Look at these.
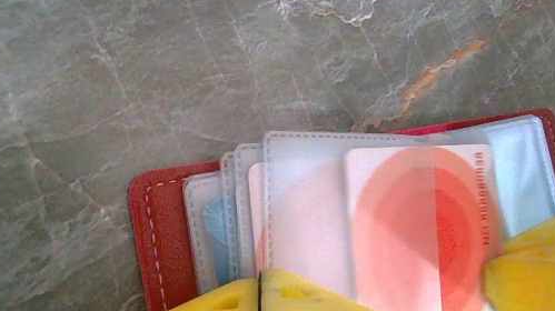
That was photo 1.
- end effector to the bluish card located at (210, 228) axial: 0.010 m
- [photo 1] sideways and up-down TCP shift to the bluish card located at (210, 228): left 0.013 m, then up 0.010 m
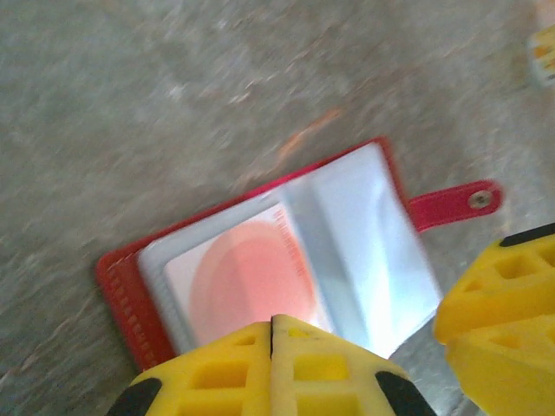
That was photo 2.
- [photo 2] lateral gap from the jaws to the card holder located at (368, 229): right 0.044 m
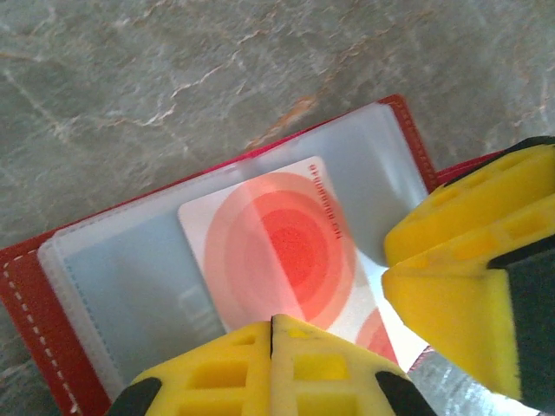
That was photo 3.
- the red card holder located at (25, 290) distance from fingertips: 0.063 m
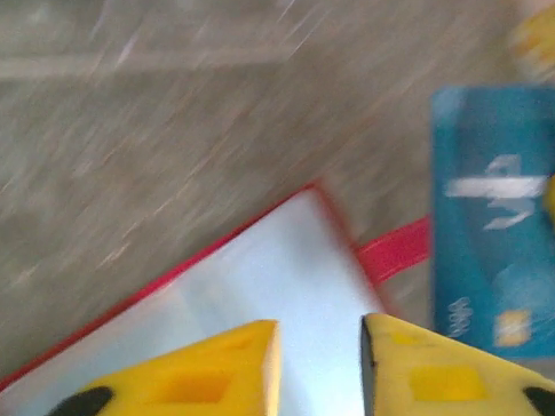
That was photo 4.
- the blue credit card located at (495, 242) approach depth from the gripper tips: 0.045 m
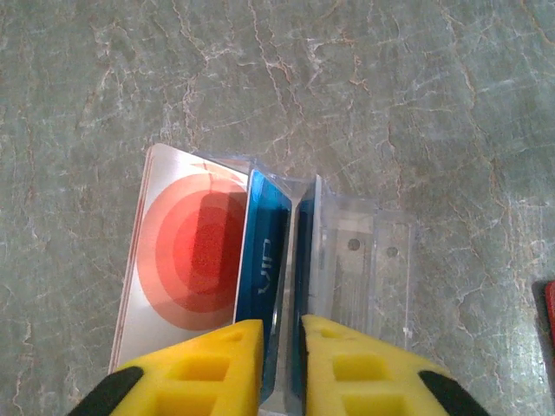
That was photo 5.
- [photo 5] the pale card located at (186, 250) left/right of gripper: left
